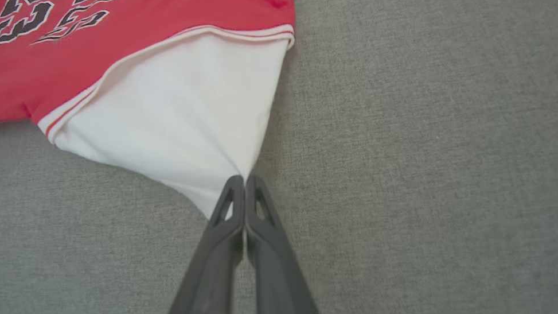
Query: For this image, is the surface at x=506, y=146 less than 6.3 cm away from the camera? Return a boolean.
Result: false
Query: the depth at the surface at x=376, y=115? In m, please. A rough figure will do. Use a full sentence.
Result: Measured from the camera, the surface at x=376, y=115 is 0.14 m away.
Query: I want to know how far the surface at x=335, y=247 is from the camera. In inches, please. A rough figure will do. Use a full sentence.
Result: Looking through the camera, the surface at x=335, y=247 is about 5 in away.
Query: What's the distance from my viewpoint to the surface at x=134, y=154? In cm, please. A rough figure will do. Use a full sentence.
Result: From the lens, the surface at x=134, y=154 is about 14 cm away.
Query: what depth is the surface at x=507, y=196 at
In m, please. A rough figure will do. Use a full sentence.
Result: The surface at x=507, y=196 has a depth from the camera of 0.13 m.
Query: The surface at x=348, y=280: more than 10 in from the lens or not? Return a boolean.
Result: false
